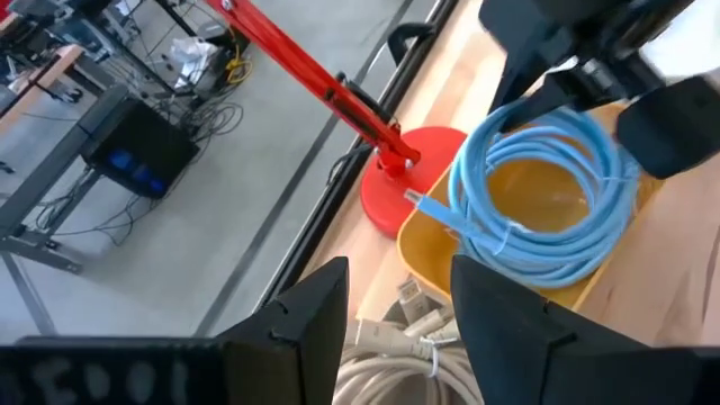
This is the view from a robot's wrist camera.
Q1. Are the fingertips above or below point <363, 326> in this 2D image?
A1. above

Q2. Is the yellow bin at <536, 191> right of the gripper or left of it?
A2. right

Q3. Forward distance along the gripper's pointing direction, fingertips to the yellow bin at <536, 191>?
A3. 25.0 cm

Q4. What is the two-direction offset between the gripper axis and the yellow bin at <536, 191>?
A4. right by 16.2 cm; down by 5.5 cm

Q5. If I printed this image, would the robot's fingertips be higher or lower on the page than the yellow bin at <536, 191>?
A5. lower

